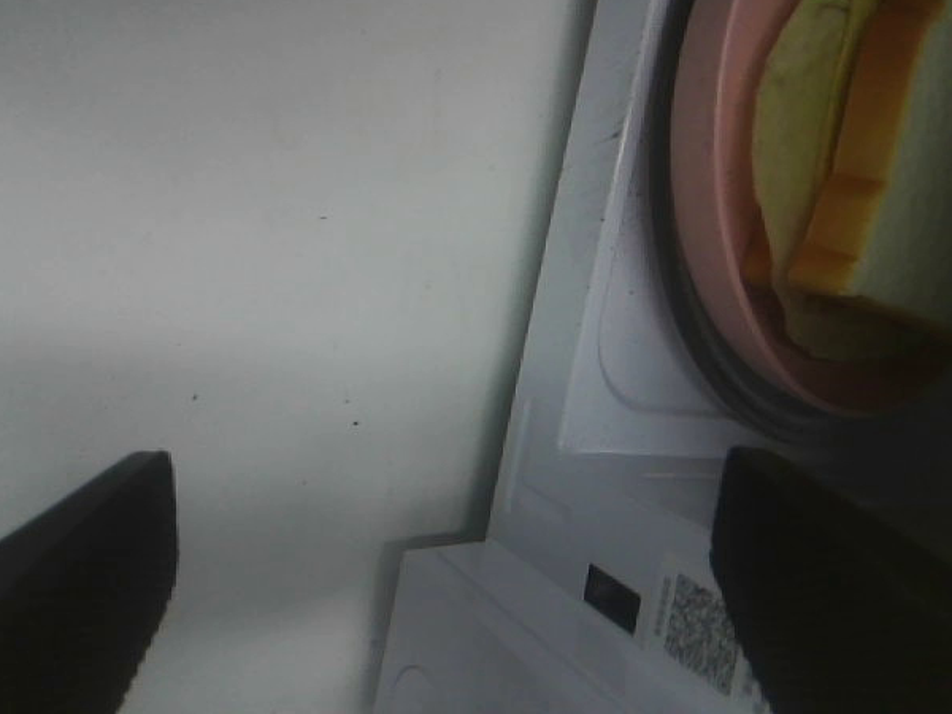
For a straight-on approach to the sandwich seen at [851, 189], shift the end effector 13.6 cm right and 1.3 cm up.
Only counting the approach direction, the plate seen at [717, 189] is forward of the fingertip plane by 13.6 cm.
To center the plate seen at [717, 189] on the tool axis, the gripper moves 8.5 cm right and 1.8 cm up.
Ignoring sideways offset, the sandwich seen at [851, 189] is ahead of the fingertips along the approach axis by 15.4 cm.
